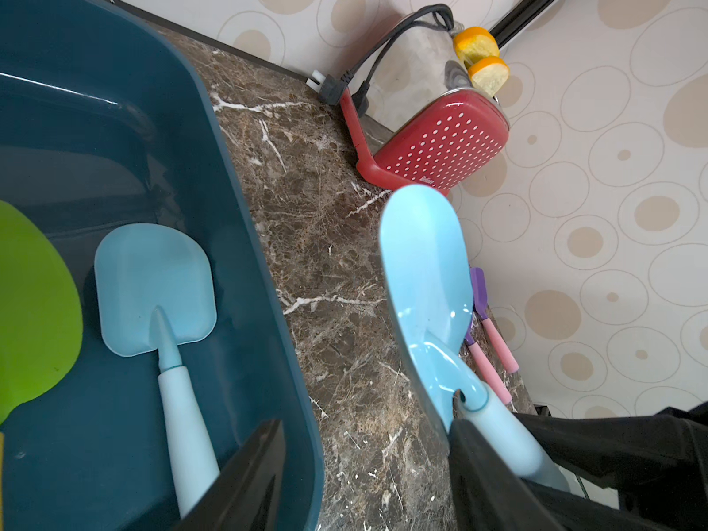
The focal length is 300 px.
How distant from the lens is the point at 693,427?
13.3 cm

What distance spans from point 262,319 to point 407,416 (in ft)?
0.774

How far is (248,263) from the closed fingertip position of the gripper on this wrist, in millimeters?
155

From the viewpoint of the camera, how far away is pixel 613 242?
557 millimetres

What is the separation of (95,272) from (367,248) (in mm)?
297

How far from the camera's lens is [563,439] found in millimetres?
152

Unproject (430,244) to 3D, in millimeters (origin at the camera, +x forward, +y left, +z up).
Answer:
(112, -29, 7)

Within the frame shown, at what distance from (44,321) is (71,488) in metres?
0.085

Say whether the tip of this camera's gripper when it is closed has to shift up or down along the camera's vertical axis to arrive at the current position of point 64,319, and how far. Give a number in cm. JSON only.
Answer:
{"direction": "up", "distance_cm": 2.2}

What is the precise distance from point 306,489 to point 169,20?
1.571ft

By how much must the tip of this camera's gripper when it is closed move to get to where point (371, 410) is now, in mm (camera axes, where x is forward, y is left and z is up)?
(229, -16, -99)

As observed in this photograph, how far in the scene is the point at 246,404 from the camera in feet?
0.732

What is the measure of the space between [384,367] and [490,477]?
303 mm

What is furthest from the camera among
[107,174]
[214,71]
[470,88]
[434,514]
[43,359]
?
[470,88]

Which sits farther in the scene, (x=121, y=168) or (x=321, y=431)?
(x=321, y=431)

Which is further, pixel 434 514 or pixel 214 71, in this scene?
pixel 214 71

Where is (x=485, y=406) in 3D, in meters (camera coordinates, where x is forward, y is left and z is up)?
(0.131, -0.059, -0.059)

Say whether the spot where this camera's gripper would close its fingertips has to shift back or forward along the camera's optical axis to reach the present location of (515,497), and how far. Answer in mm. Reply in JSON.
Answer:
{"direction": "back", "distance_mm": 33}

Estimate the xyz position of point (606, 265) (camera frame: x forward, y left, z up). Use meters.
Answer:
(0.568, -0.500, 0.000)

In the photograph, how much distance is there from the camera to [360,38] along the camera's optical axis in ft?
1.654

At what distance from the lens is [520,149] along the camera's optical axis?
0.631 meters

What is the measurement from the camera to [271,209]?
33.4cm

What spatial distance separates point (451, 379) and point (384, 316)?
0.275 meters

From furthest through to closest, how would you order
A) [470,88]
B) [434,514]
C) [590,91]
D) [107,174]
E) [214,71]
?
[590,91] > [470,88] > [214,71] > [434,514] > [107,174]

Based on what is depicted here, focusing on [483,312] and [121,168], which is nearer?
[121,168]

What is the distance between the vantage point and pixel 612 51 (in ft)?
1.694

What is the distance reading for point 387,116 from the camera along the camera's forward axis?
43.4cm
